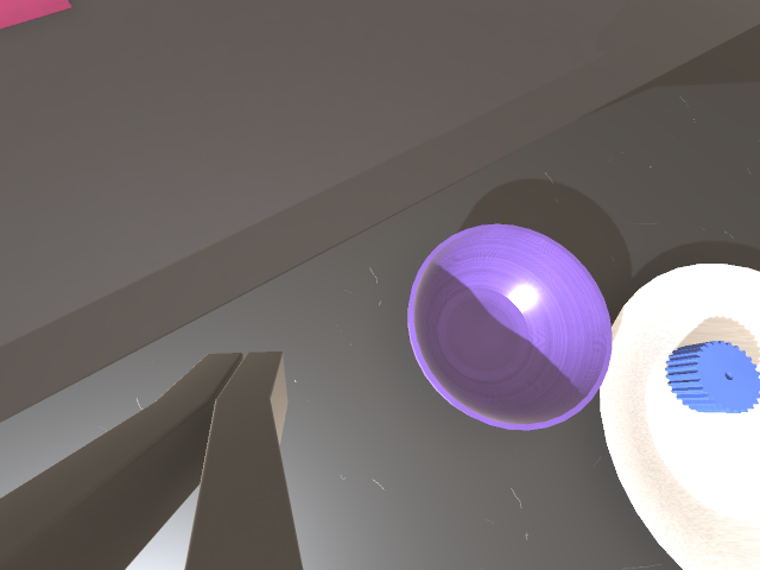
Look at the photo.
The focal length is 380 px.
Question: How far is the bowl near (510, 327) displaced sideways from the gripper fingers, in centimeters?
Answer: right by 13.0

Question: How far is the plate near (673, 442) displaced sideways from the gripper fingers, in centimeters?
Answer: right by 23.1

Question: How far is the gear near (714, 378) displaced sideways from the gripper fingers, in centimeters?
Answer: right by 25.0

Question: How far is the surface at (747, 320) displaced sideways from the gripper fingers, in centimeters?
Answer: right by 30.7

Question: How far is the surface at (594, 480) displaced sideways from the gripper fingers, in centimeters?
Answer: right by 17.4

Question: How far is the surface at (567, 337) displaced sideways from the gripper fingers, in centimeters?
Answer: right by 15.9

